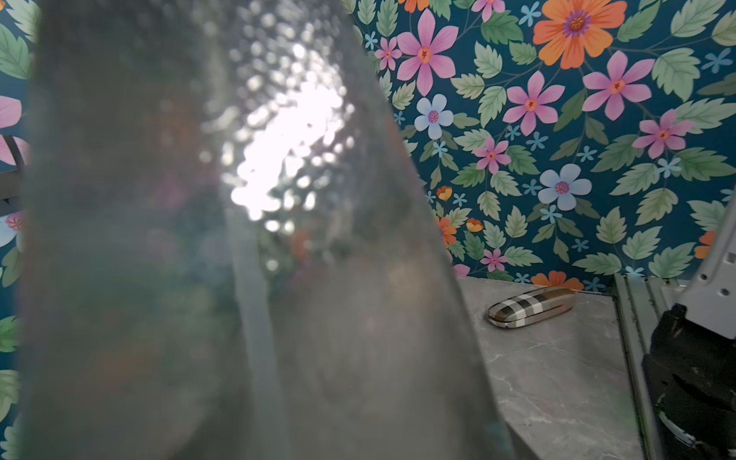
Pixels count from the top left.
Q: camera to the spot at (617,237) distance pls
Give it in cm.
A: 57 centimetres
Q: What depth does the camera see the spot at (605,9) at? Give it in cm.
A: 46 centimetres
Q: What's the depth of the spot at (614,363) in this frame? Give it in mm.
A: 450 millimetres
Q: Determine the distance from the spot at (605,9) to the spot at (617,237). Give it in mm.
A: 361 millimetres
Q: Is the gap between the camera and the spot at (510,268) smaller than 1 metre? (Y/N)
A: Y
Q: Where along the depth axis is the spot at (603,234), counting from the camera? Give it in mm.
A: 582 millimetres
